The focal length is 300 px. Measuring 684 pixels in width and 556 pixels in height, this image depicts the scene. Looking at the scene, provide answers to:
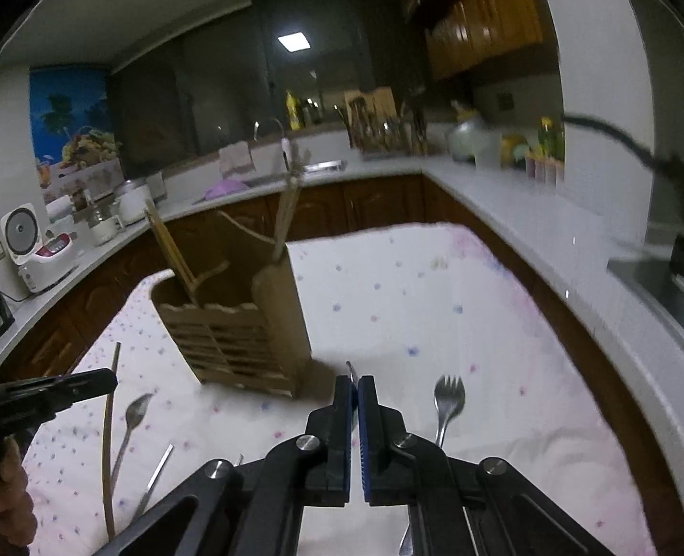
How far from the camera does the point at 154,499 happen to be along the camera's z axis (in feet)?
0.590

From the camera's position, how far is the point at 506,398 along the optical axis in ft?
0.771

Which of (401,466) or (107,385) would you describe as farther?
(107,385)

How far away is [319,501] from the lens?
61mm

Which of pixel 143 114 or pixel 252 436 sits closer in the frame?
pixel 252 436

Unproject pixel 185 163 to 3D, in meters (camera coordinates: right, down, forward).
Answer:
(-1.089, -0.830, 1.755)

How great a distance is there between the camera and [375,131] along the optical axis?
57.71 inches

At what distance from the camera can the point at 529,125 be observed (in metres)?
1.033

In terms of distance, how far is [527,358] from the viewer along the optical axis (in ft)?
0.889

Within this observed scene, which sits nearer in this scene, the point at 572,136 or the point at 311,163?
the point at 572,136

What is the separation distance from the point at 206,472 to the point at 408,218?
1.345 metres

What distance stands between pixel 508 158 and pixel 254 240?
3.873ft

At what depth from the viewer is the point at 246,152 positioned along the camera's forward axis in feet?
5.536

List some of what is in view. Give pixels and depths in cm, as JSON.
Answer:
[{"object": "spork", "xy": [447, 405], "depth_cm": 24.5}]

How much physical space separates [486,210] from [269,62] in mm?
1845

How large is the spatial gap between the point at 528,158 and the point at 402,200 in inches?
23.63

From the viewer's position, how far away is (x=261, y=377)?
0.941ft

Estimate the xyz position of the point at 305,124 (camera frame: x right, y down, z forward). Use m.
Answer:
(-0.230, -0.955, 1.643)
